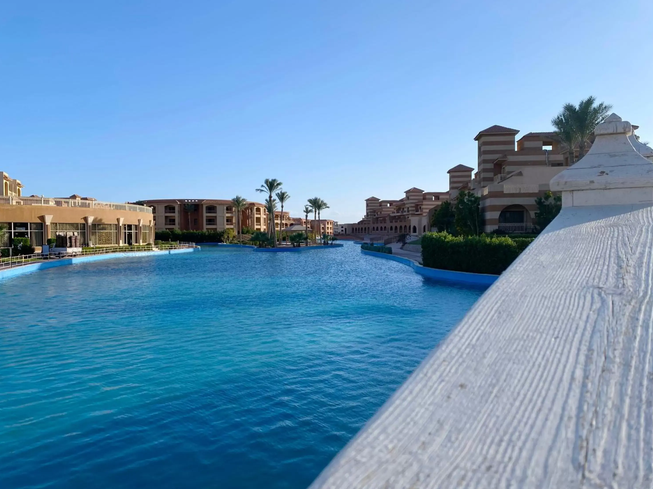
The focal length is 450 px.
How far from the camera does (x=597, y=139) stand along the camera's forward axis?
8.76 ft

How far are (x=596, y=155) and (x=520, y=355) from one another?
1.82 m

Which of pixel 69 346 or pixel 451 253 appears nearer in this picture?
pixel 69 346

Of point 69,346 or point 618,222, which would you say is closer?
point 618,222

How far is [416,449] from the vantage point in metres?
1.01

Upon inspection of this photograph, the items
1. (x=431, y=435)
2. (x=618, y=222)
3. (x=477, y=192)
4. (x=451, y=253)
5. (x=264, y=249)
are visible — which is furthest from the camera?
(x=264, y=249)

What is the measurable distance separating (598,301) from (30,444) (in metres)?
6.69

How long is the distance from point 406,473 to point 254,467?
478cm

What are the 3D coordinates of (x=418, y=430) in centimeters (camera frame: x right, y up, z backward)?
(22, -44, -106)

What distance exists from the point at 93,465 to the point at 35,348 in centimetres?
577

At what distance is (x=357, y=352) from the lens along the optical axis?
928 centimetres

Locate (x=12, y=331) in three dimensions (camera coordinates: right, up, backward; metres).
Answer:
(-7.82, -2.18, -11.14)

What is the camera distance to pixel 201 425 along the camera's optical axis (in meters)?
6.06

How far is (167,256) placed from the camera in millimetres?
41956

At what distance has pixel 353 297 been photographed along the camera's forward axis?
1664 centimetres

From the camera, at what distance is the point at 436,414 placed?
1105mm

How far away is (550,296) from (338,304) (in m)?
13.8

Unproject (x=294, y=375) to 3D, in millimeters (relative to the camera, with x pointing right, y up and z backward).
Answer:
(-575, -2330, -7978)

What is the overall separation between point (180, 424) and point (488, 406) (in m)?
5.92

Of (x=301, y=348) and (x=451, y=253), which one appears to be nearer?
(x=301, y=348)

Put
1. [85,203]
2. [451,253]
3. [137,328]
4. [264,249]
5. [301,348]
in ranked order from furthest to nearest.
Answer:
[264,249]
[85,203]
[451,253]
[137,328]
[301,348]

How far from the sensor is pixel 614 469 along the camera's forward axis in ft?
2.96

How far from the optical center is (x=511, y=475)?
3.04 ft
